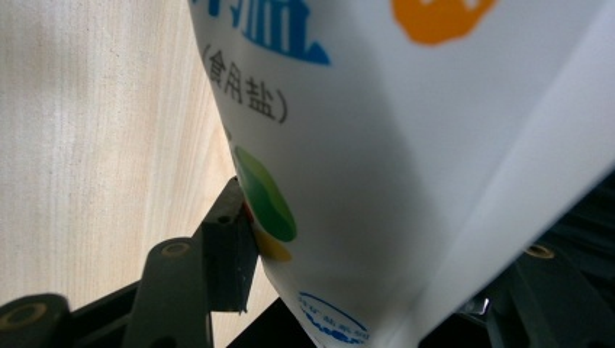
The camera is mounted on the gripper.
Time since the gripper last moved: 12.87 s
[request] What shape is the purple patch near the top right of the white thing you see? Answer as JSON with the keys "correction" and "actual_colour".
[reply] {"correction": "The patch near the top right is not purple", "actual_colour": "orange"}
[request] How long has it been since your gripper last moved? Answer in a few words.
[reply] 12.87 s
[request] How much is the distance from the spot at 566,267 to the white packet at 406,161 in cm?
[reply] 4.4 cm
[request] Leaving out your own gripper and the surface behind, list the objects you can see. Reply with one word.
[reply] Packet
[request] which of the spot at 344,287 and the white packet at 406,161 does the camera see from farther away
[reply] the spot at 344,287
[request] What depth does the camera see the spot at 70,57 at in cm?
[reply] 13.4 cm
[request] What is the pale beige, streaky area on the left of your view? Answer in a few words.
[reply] A wood-grain surface
